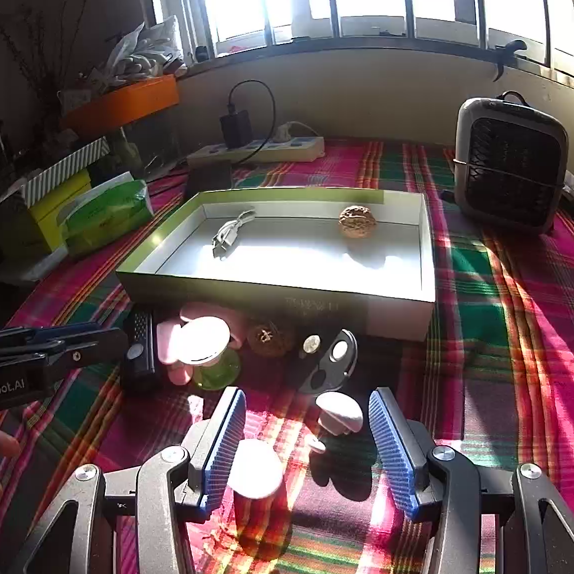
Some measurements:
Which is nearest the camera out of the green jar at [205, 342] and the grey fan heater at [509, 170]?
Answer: the green jar
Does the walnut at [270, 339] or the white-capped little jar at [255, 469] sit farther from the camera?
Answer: the walnut
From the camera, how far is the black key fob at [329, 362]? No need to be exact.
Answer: 159 millimetres
